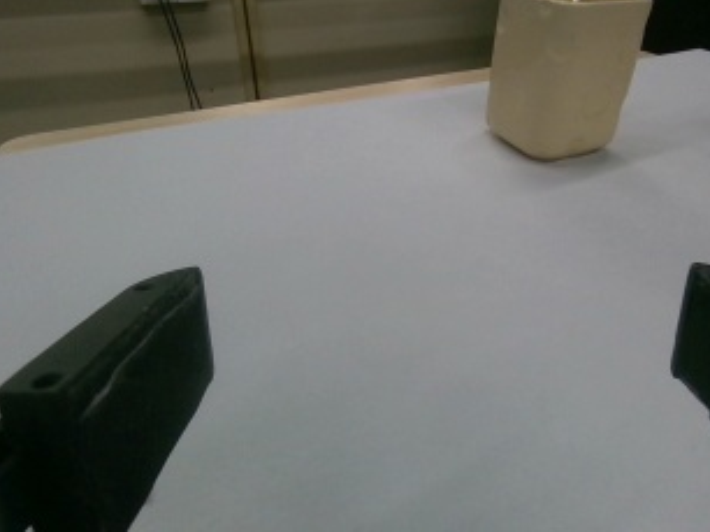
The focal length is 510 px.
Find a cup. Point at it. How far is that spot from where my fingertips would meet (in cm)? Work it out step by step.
Where the fingertips would meet: pixel (435, 287), depth ~ 11.4 cm
Cup: pixel (567, 42), depth ~ 31.8 cm
Forward = object depth - fingertip depth = 31.8 - 11.4 = 20.4 cm
Right of the fingertips ~ 10.1 cm
Down from the fingertips ~ -14.1 cm
Total distance = sqrt(forward**2 + right**2 + down**2) = sqrt(20.4**2 + 10.1**2 + (-14.1)**2) = 26.8 cm
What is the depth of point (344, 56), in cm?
160.8
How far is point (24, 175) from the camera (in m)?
0.343
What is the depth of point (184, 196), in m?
0.324
